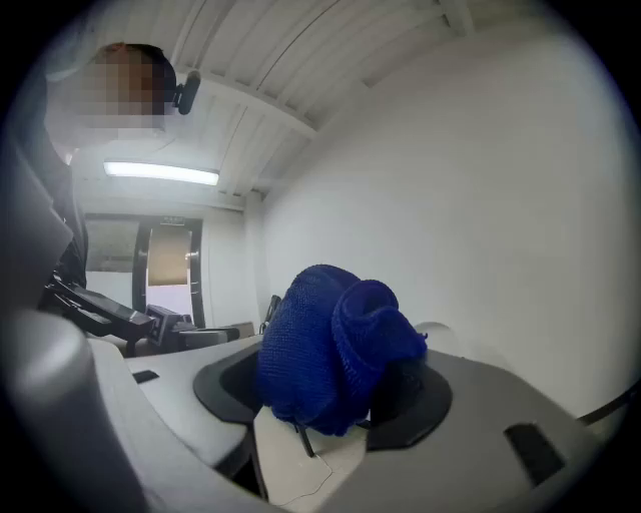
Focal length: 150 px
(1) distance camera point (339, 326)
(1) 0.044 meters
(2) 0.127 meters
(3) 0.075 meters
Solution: 3
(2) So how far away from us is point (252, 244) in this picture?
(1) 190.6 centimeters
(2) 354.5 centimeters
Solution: 1
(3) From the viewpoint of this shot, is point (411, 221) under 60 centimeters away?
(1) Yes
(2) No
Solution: 2
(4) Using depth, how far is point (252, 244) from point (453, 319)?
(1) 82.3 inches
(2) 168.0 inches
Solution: 1
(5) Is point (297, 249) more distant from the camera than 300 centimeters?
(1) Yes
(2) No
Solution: 2
